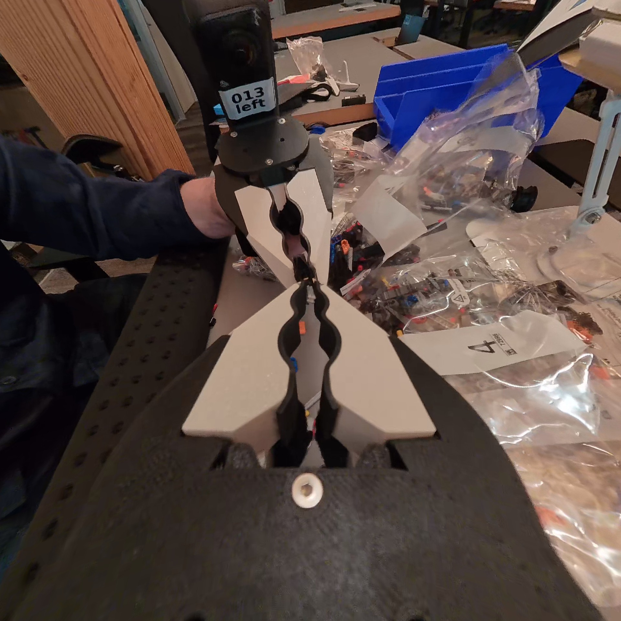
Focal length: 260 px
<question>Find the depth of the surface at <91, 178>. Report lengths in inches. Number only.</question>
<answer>13.2</answer>
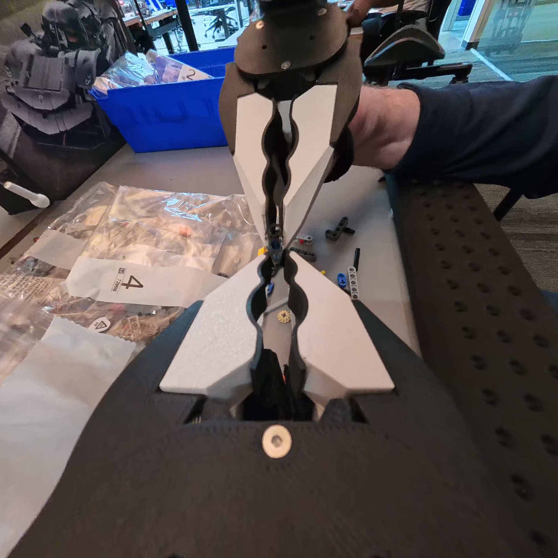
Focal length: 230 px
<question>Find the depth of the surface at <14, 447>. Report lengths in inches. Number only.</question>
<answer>3.2</answer>
